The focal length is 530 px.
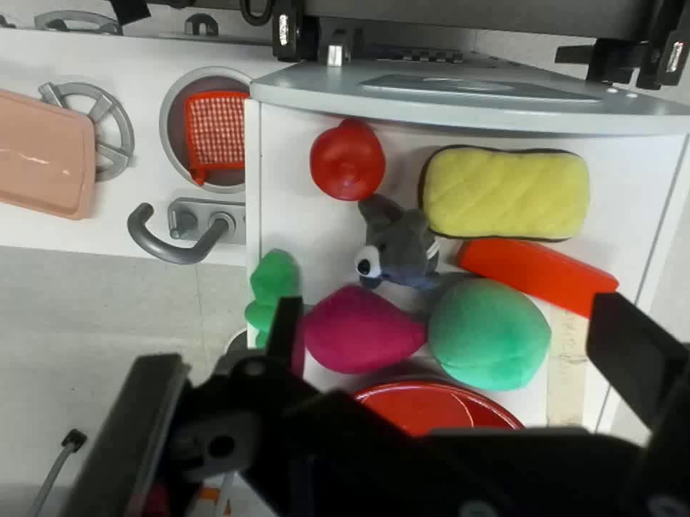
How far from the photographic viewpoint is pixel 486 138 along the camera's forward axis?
0.280 m

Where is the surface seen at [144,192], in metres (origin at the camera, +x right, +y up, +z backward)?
(-0.278, 0.092, -0.739)

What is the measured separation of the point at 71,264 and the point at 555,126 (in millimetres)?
1323

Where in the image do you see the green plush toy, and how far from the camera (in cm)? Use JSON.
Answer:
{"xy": [490, 333], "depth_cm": 28.2}

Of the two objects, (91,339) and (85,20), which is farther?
(91,339)

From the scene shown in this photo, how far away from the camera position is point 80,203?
2.387 feet

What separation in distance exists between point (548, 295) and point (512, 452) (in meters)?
0.245

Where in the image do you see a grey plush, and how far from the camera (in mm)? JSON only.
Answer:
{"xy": [401, 251], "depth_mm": 278}

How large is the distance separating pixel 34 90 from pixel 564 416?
0.718 meters

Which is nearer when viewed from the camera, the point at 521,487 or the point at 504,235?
the point at 521,487

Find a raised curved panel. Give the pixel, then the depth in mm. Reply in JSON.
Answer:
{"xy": [484, 108], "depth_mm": 261}

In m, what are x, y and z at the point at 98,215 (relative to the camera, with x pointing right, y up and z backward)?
(-0.350, 0.062, -0.756)

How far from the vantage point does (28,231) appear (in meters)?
0.774

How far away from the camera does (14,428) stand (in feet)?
5.089

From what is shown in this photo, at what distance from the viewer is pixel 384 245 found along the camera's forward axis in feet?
0.925

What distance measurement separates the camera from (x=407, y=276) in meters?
0.281

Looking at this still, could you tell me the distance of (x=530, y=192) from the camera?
263mm

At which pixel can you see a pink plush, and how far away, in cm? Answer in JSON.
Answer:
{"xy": [361, 330], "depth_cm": 31.0}

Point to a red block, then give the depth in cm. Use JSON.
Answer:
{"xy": [534, 273], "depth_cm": 31.4}

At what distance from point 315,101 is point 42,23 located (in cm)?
60.1

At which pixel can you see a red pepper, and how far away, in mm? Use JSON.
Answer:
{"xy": [348, 159], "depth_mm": 265}

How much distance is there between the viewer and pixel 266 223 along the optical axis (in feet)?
1.092

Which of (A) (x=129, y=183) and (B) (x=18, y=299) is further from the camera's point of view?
(B) (x=18, y=299)
